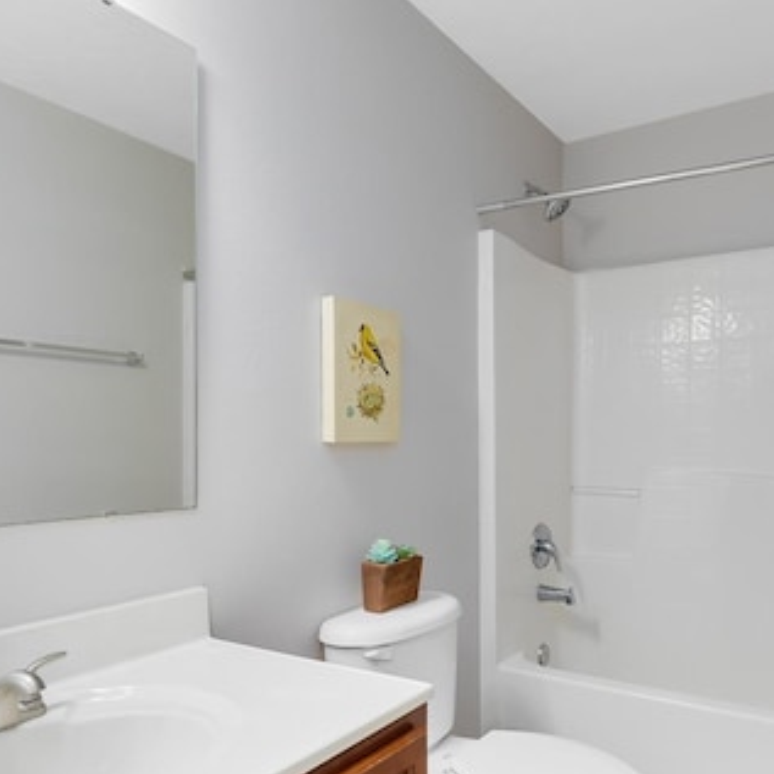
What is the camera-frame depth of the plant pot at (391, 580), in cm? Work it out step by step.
Edge pixels: (361, 584), (421, 584)
True size parallel to the image plane ≈ 14.8 cm
Size in the image = 421 - 361 = 60 px
Focal length ≈ 710 px
Distance = focal length · true size / size in the image = 710 · 14.8 / 60 = 175.1 cm
